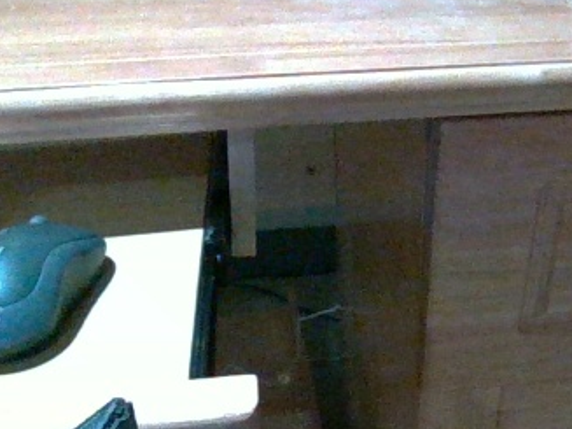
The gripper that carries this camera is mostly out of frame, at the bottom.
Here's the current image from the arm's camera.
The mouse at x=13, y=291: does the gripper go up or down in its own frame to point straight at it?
Down.
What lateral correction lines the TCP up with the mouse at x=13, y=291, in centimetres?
Left 14.3 cm.
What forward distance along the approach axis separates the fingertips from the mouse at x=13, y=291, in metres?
0.154 m.
